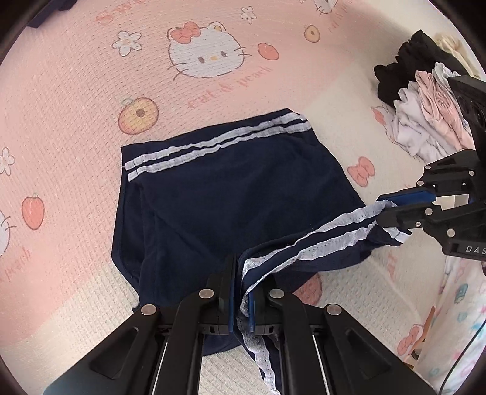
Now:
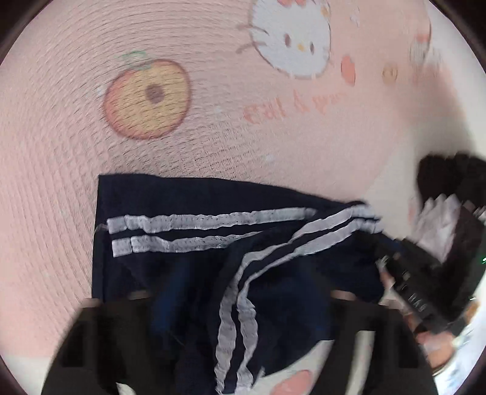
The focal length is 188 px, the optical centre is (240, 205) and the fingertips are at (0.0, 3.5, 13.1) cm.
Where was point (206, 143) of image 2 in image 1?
[172, 125]
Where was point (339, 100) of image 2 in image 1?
[262, 73]
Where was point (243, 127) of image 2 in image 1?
[189, 111]
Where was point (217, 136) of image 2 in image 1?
[176, 120]
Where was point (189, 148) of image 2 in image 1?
[163, 129]
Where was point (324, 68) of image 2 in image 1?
[242, 60]
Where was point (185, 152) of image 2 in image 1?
[162, 132]
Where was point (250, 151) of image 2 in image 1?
[196, 119]
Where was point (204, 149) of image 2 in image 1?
[172, 128]
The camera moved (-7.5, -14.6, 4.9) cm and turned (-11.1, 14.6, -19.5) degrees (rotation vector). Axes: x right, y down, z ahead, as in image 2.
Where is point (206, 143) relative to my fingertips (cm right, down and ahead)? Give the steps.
Same point in image 1: (172, 125)
Lens distortion: too large to triangulate
Estimated depth ≈ 13.3 cm
Right of the camera ≈ -2.6 cm
Down from the camera ≈ -4.6 cm
Offset = (right, down, depth) - fingertips = (-2.6, -4.6, 13.3) - (0.0, 3.5, 13.1) = (-2.6, -8.1, 0.2) cm
Would closing now pinch that exact spot? no
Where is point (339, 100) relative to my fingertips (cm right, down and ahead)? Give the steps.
Same point in image 1: (262, 73)
Lens distortion: too large to triangulate
Estimated depth ≈ 20.5 cm
Right of the camera ≈ 13.7 cm
Down from the camera ≈ -14.7 cm
Offset = (right, down, depth) - fingertips = (13.7, -14.7, 20.5) - (0.0, 3.5, 13.1) = (13.7, -18.2, 7.4) cm
Would closing now pinch that exact spot? no
